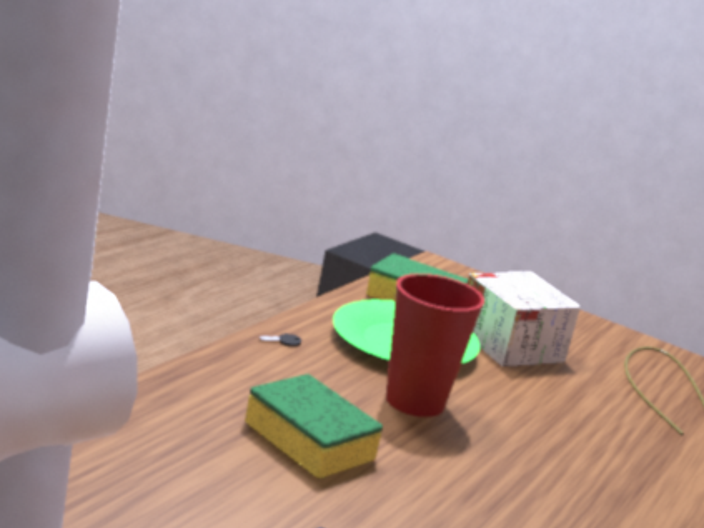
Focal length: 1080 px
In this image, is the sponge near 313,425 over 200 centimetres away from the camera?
no
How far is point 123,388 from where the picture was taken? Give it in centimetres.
approx. 51.2 centimetres
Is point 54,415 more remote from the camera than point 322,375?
no
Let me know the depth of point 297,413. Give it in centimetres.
approx. 83.1 centimetres
